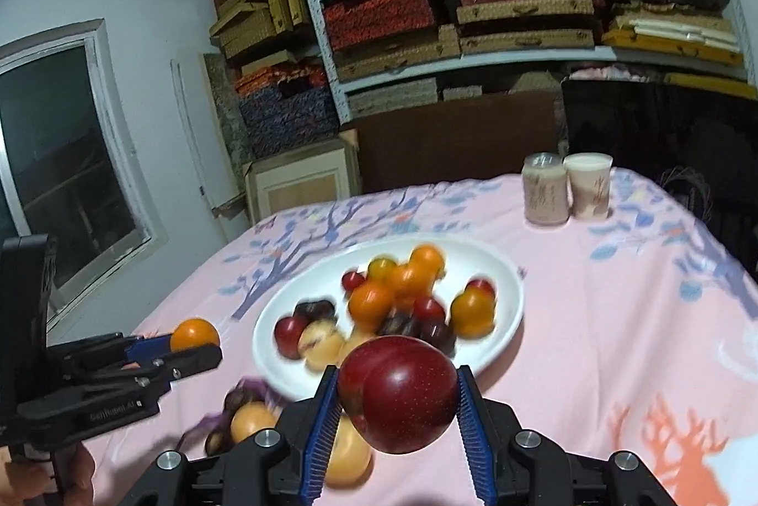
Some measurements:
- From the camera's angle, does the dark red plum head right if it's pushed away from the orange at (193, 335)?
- Yes
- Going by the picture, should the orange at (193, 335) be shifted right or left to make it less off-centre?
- Right
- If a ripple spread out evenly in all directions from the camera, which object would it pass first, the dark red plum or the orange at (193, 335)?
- The dark red plum
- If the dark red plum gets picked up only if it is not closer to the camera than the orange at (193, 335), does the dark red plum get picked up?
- No
